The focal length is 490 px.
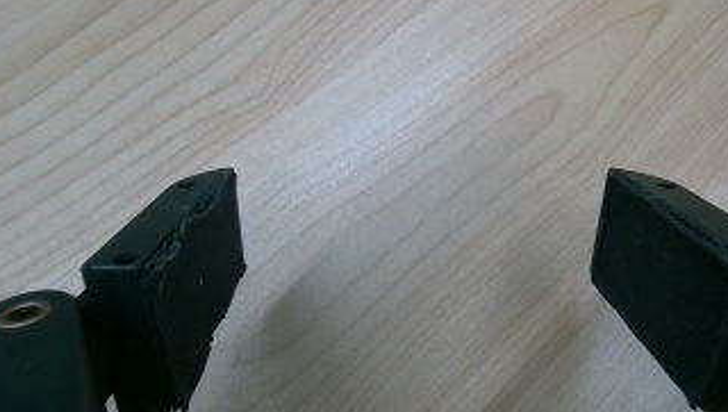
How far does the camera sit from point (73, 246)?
12.1 centimetres

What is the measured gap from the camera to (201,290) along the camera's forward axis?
7.9cm

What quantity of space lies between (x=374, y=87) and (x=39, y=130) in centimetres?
9.2

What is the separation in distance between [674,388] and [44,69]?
182 millimetres

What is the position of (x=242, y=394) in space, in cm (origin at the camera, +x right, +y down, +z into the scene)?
(-2.6, 4.0, 10.4)

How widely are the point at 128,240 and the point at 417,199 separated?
0.225 feet

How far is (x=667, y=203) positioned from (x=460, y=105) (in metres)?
0.065

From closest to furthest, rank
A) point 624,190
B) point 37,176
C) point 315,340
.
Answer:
1. point 624,190
2. point 315,340
3. point 37,176

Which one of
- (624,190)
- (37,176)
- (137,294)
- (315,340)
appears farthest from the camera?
(37,176)

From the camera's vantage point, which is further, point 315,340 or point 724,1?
point 724,1

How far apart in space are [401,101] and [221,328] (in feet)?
0.240

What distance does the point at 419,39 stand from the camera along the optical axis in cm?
14.2

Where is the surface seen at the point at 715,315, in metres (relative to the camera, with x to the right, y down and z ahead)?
(0.049, 0.015, 0.066)

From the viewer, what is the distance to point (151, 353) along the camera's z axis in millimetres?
68

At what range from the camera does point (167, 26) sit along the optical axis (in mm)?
150

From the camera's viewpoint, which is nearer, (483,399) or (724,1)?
(483,399)

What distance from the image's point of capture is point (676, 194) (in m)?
0.080

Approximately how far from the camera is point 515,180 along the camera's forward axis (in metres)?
0.121

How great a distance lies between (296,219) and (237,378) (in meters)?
0.038

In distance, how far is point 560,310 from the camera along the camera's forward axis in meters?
0.107

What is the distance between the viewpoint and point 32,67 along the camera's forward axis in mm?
147

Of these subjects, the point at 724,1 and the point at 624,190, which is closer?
the point at 624,190

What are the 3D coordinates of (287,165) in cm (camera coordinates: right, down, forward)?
(-1.9, -1.0, 12.7)
